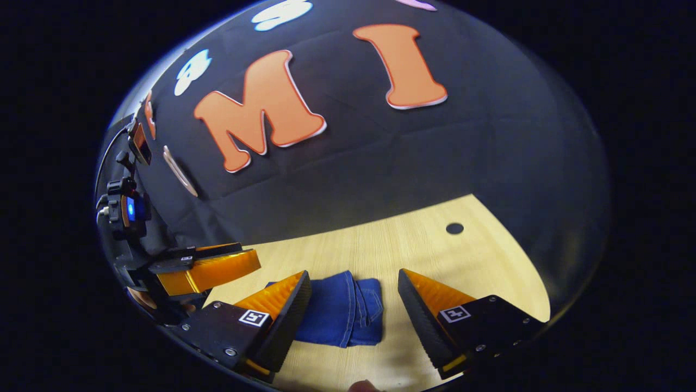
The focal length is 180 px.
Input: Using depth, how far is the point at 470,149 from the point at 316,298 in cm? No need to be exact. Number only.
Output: 62
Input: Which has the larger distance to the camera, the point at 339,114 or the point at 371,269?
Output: point at 371,269
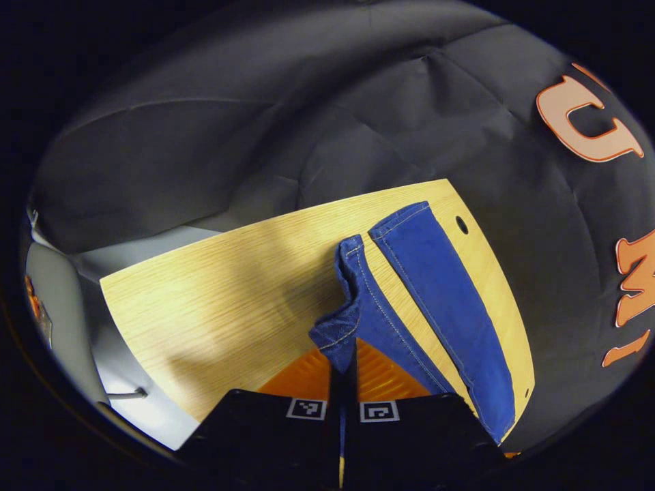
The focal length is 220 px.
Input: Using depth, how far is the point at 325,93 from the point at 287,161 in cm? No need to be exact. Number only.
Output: 29
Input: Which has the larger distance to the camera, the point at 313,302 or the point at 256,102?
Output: point at 256,102
